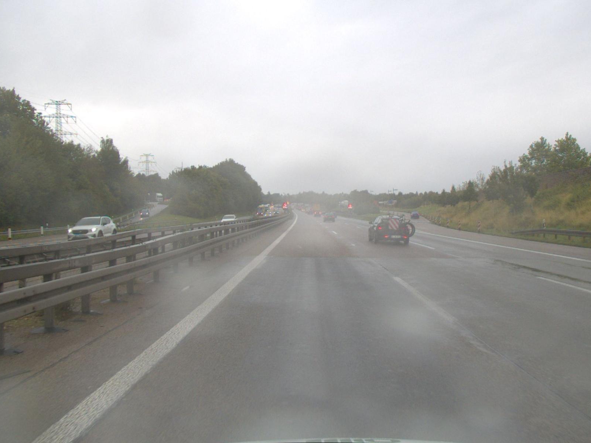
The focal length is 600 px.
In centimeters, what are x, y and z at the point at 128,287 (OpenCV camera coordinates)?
(-327, 124, 1186)

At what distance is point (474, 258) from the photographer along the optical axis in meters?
18.2

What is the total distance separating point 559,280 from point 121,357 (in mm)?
10329

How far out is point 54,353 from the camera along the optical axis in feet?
22.0

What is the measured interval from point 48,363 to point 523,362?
15.8 feet

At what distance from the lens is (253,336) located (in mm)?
7266

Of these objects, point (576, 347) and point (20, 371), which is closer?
point (20, 371)

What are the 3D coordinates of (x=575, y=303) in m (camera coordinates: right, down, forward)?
(4.61, 1.29, 9.65)

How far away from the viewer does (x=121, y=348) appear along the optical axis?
680cm

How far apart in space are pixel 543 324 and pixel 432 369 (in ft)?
10.0

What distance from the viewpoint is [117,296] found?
1077 centimetres

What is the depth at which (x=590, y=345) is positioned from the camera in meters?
6.58

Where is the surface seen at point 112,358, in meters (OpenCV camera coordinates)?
(-1.93, 1.37, 6.39)

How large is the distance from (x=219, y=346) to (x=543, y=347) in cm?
367

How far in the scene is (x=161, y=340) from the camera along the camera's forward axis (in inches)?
281

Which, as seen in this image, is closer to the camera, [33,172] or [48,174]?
[33,172]

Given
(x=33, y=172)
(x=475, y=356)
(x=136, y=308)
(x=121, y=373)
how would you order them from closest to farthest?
(x=121, y=373) < (x=475, y=356) < (x=136, y=308) < (x=33, y=172)

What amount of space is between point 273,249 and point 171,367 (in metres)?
17.3

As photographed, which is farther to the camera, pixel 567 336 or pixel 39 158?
pixel 39 158

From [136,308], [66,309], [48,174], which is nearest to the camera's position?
[66,309]

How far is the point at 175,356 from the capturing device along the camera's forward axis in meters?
6.38

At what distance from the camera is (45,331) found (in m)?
7.90

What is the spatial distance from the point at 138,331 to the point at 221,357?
1.92 m
